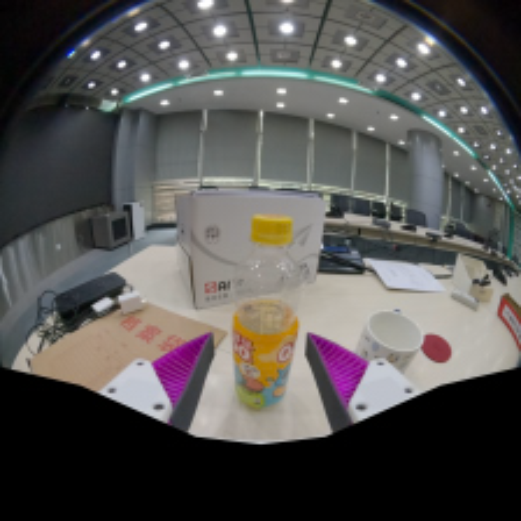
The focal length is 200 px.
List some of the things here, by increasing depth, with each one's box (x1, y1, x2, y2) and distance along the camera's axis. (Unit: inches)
orange juice bottle: [233, 214, 302, 409]; 5.7 in
white mug: [356, 309, 423, 370]; 10.0 in
white power adapter: [91, 298, 114, 314]; 11.9 in
white power adapter: [119, 291, 147, 314]; 13.0 in
white cardboard box: [174, 191, 326, 309]; 13.4 in
white paper sheet: [365, 258, 444, 293]; 22.0 in
black office chair: [405, 209, 428, 228]; 112.5 in
black office chair: [330, 193, 351, 214]; 191.1 in
black office chair: [351, 198, 372, 216]; 197.4 in
black office chair: [372, 200, 386, 219]; 204.0 in
black office chair: [388, 202, 402, 221]; 208.3 in

